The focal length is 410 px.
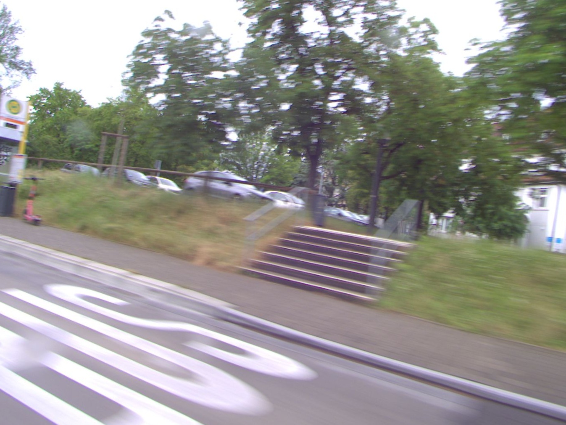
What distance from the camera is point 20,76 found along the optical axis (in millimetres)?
33545

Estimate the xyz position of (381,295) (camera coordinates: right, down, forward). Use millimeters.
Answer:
(1707, 1381, 7217)

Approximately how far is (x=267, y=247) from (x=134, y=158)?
134 ft

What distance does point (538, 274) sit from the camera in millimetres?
7448

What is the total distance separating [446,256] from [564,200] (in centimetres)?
3598

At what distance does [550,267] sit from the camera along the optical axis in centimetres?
787

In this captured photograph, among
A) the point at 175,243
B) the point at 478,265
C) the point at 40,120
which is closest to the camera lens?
the point at 478,265

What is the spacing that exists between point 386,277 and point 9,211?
11044 mm

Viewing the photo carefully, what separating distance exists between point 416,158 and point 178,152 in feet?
43.9

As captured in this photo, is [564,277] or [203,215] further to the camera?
[203,215]

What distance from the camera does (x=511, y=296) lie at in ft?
22.4

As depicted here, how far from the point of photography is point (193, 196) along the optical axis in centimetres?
1218

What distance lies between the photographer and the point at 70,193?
43.0 ft

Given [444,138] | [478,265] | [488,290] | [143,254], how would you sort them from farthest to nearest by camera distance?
[444,138] → [143,254] → [478,265] → [488,290]

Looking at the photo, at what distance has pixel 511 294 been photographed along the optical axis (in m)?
6.89

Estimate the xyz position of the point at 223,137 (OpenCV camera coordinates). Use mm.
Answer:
(-1564, -1895, 10891)

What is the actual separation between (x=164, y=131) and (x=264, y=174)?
96.9ft

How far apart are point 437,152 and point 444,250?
12477 millimetres

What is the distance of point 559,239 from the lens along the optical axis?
3687cm

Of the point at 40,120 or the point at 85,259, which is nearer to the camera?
the point at 85,259

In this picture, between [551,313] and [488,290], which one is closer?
[551,313]

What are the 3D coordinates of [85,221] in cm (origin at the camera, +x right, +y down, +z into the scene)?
(-522, 23, 1096)

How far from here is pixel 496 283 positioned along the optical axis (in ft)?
24.0
